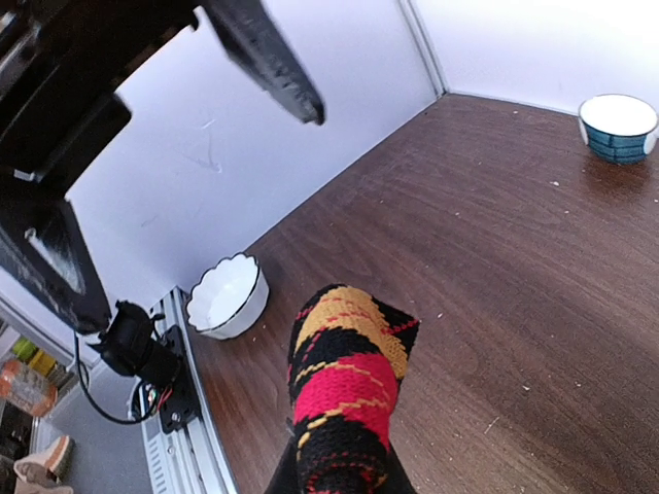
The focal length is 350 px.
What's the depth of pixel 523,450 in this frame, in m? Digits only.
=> 0.220
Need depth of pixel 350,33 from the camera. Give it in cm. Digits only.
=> 60.7
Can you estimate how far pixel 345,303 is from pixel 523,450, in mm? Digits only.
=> 237
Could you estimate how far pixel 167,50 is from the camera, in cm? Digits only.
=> 47.0
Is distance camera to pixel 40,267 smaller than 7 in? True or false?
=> true
